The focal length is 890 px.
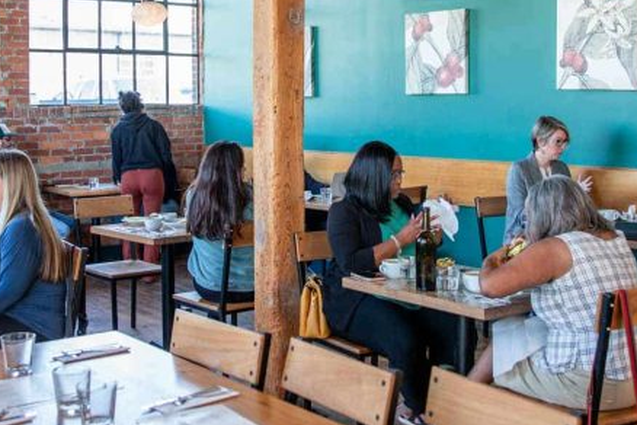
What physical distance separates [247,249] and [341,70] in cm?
336

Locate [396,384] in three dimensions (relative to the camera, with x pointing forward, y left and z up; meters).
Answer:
(2.15, -0.18, -0.40)

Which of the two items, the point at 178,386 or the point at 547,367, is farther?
the point at 547,367

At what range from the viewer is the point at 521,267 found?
3.10 meters

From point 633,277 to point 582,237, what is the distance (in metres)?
0.23

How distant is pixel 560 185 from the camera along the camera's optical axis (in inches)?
125

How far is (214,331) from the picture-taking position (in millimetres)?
2711

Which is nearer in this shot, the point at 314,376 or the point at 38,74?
the point at 314,376

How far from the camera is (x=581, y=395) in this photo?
3.08m

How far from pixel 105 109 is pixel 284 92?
16.8 ft

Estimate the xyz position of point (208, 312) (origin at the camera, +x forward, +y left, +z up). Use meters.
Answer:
(4.79, 0.58, -0.52)

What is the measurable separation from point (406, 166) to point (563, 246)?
4.19m

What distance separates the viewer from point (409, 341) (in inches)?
151

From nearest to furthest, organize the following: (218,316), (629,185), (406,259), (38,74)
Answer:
1. (406,259)
2. (218,316)
3. (629,185)
4. (38,74)

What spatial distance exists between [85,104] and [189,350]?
6481 millimetres

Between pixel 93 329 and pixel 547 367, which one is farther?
pixel 93 329

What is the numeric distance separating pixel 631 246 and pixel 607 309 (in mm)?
2225

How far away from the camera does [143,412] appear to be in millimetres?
2178

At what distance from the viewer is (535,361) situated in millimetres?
3200

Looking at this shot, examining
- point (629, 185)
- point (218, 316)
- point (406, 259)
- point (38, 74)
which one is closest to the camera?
point (406, 259)

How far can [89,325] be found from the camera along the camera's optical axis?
610cm

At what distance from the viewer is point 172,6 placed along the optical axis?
942 cm

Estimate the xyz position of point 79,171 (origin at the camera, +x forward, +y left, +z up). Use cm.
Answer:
(872, 236, 41)
